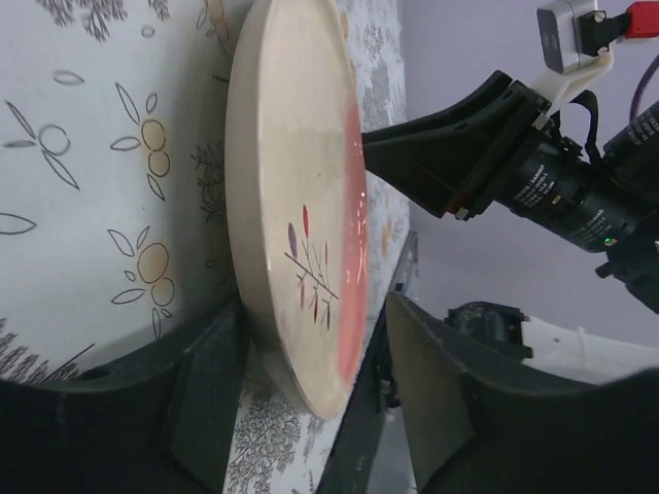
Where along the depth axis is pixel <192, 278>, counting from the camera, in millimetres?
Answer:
Around 120 mm.
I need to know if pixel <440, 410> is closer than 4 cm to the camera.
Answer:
No.
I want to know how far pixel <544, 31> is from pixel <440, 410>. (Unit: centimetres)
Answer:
Around 29.0 cm.
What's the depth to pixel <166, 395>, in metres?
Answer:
Around 0.070 m.
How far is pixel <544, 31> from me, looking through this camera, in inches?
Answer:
Around 10.7 in.
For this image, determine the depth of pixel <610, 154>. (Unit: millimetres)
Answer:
Around 281 mm.
